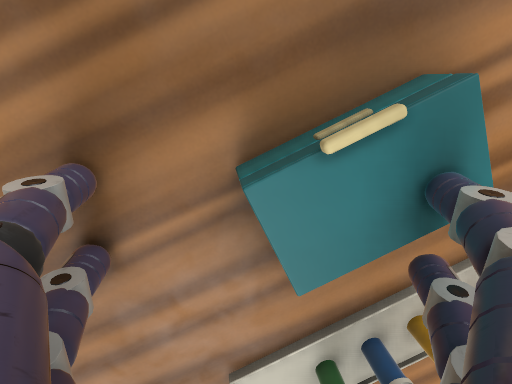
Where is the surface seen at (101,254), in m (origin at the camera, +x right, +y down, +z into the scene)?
(-0.106, 0.043, 0.205)

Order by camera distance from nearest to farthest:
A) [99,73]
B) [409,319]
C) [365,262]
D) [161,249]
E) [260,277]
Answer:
1. [99,73]
2. [365,262]
3. [161,249]
4. [260,277]
5. [409,319]

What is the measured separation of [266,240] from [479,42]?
0.21 meters

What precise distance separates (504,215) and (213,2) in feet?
0.60

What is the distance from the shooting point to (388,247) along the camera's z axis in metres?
0.20

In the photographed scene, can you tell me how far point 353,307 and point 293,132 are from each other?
0.18 metres

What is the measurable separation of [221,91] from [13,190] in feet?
0.41

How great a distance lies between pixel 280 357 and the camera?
0.904 feet

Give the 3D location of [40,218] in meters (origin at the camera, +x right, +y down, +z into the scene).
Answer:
(-0.089, 0.011, 0.124)

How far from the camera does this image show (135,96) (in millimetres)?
188

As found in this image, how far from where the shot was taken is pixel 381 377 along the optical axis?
0.26 meters

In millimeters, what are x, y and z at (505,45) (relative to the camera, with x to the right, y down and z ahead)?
(179, -105, 215)

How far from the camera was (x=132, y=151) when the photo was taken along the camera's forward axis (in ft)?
0.65

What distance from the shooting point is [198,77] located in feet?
0.62

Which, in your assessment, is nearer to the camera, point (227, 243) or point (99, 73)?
point (99, 73)

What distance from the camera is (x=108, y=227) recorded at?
215 mm

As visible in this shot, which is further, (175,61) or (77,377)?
(77,377)

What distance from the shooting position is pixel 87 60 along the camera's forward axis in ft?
0.58

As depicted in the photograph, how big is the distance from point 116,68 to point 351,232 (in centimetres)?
17.8

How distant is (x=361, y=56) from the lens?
20.1 cm

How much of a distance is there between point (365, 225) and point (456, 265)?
15.2cm

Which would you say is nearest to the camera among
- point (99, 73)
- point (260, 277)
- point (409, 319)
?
point (99, 73)

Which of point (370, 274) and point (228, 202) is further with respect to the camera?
point (370, 274)
